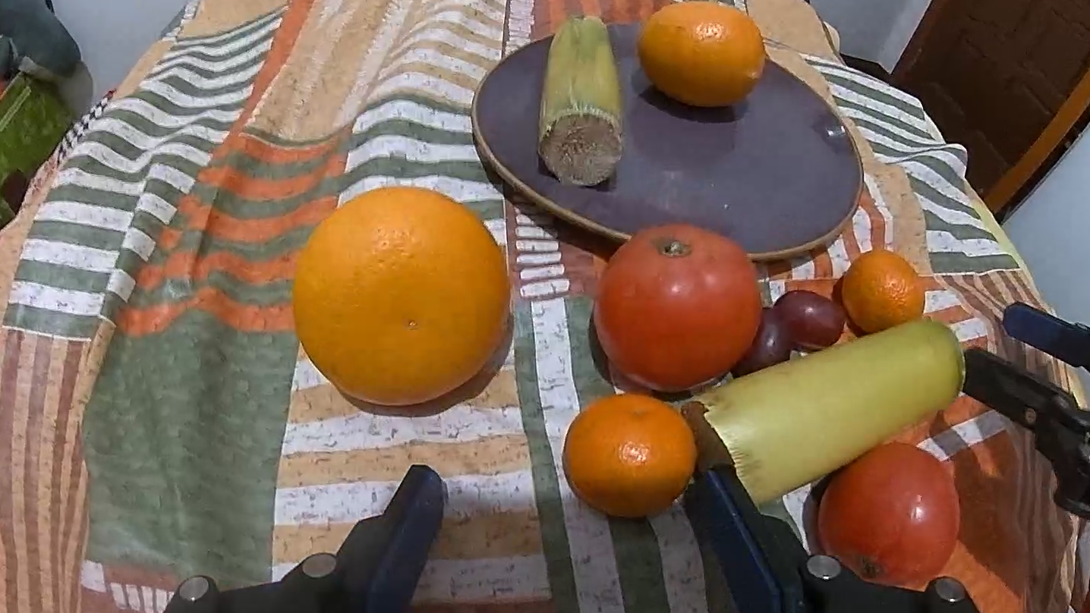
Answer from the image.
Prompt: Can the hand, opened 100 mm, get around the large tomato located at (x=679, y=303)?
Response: yes

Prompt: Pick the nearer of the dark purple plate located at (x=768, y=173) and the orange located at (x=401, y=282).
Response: The nearer one is the orange.

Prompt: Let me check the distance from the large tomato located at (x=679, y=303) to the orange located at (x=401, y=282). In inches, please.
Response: That's roughly 2.8 in.

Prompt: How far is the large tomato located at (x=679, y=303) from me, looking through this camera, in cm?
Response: Maybe 12.0 cm.

